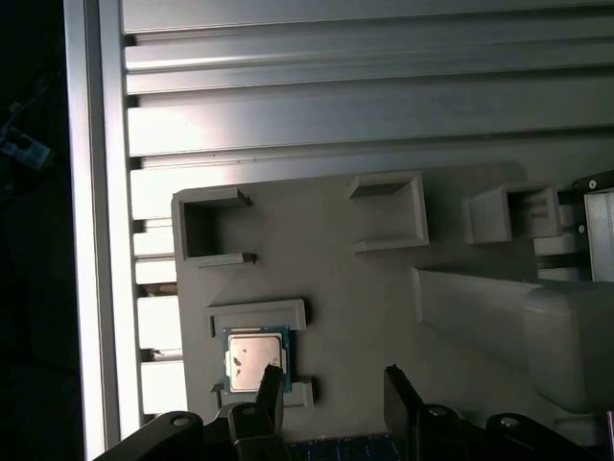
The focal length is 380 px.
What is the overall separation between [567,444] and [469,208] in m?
0.154

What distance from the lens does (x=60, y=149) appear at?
42.23 inches

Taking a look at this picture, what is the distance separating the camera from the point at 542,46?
24.0cm

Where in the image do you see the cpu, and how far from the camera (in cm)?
(257, 358), 21.2 cm

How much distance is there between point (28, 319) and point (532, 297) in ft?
4.184

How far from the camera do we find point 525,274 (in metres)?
0.229

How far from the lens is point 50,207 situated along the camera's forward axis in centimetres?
105.8

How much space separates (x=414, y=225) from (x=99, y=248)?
18.9 cm

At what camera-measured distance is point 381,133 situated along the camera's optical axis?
0.782 feet

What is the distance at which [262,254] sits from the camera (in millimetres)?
228

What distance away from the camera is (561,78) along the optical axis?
23.9 centimetres

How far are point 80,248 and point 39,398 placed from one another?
1.096 metres

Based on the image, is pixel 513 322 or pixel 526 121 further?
pixel 526 121

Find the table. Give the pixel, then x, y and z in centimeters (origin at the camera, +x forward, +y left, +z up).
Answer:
(336, 96), at (23.9, -2.0, 8.9)

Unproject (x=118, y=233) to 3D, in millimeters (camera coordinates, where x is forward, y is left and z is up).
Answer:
(236, 116, 3)

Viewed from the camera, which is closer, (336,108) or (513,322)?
(513,322)

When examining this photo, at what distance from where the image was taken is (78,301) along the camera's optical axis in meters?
0.233

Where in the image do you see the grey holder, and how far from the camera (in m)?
(384, 279), 0.227 m

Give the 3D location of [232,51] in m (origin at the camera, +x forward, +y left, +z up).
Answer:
(0.241, 0.046, 0.119)
